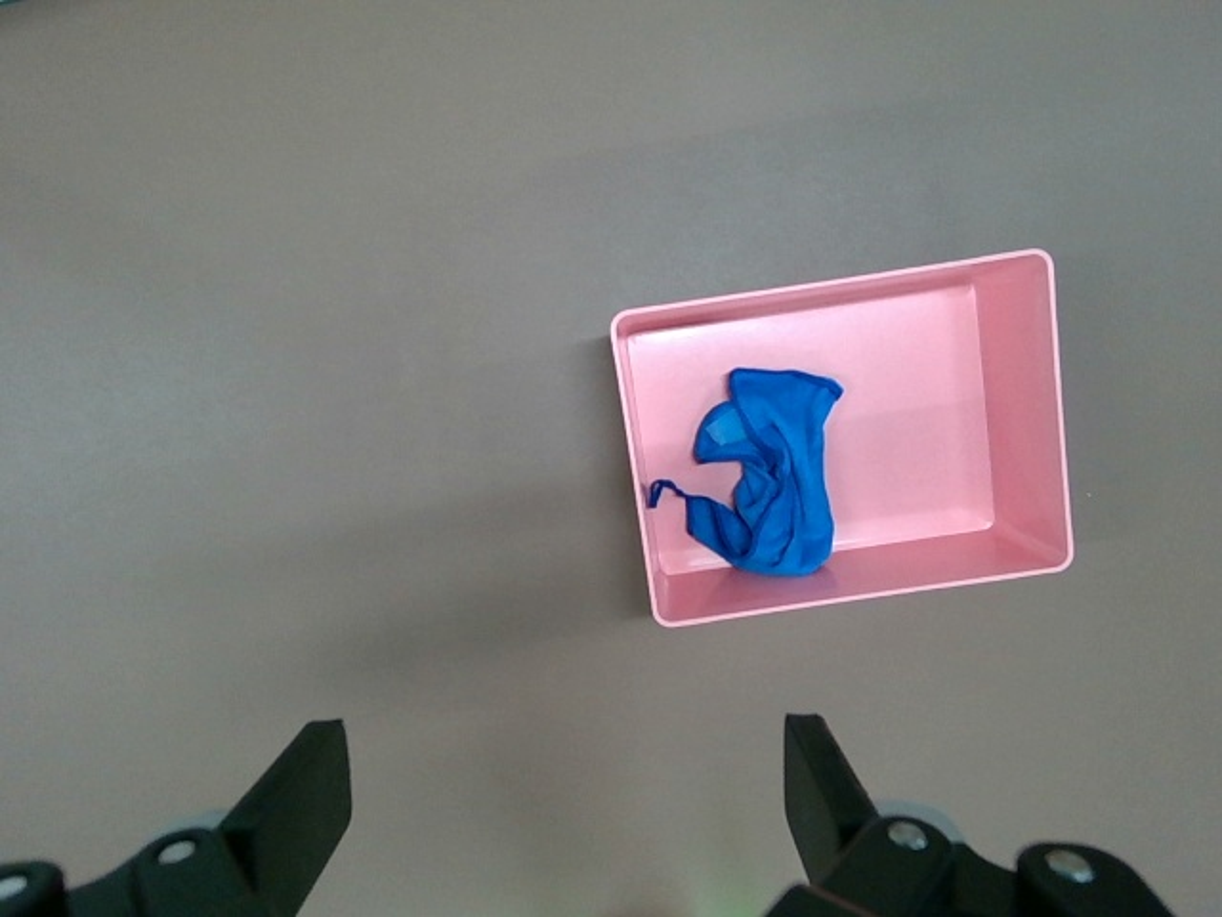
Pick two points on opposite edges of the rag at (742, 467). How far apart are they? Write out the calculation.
True size ≈ 16.9 cm
Opposite edges: (738, 566), (748, 369)
Apparent size = √((748 − 738)² + (566 − 369)²) = 197 px
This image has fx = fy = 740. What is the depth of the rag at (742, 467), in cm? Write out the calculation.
Depth = focal length × true size / apparent size = 740 × 16.9 / 197 = 63.5 cm
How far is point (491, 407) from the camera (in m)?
0.65
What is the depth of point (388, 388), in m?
0.65
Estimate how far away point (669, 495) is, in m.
0.66
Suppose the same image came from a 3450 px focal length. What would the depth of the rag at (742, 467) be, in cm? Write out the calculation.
Depth = focal length × true size / apparent size = 3450 × 16.9 / 197 = 296.0 cm
